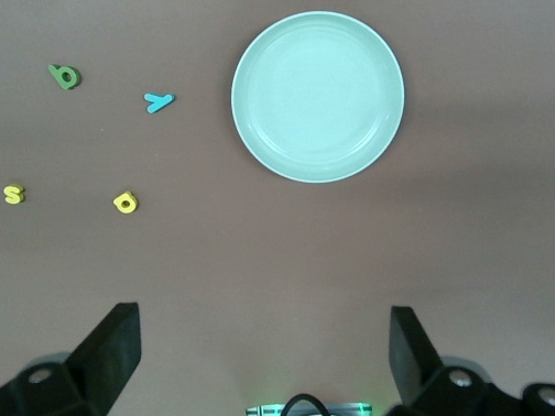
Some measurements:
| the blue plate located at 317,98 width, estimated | 7.8 inches |
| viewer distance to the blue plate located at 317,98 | 20.1 inches |
